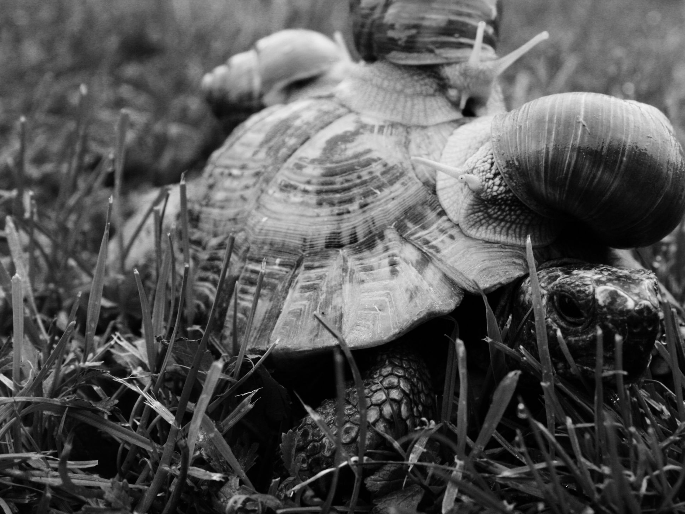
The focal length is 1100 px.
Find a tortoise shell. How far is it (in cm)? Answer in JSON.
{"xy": [337, 228], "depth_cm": 24.1}
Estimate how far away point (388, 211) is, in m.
0.239
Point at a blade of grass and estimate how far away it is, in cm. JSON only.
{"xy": [189, 386], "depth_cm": 21.9}
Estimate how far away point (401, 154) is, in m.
0.246
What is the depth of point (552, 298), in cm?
21.8
